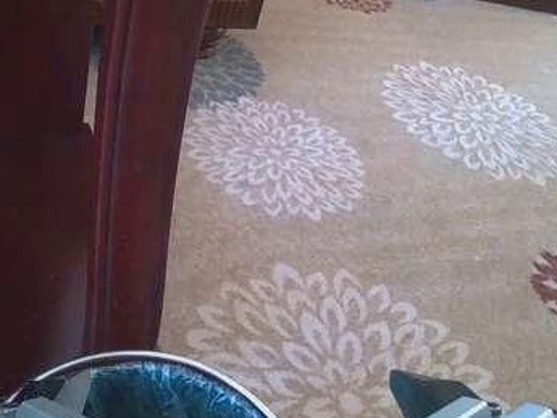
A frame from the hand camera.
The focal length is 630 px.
- The spot at (406, 188) — depth?
- Roughly 1111 mm
- What's the as-the-crow-flies distance from the spot at (431, 228) to the spot at (326, 144)?
- Roughly 233 mm
- is the spot at (517, 13) nearer to camera compared to the spot at (312, 154)
(Y/N)
- N
- Which is closest to the camera between the spot at (385, 360) and the spot at (326, 144)?
- The spot at (385, 360)
